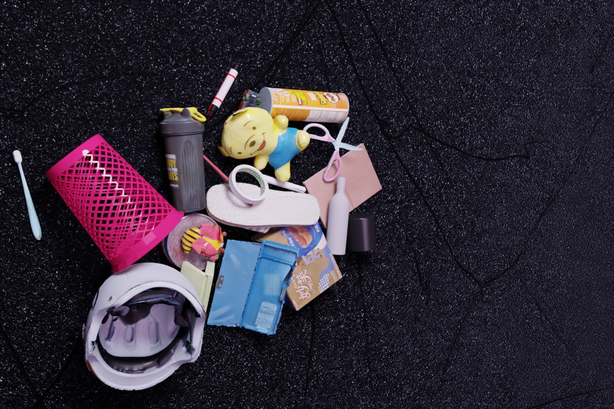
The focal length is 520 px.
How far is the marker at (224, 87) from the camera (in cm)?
118.5
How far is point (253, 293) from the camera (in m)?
1.192
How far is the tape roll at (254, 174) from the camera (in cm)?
117.3
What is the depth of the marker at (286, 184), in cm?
127.8
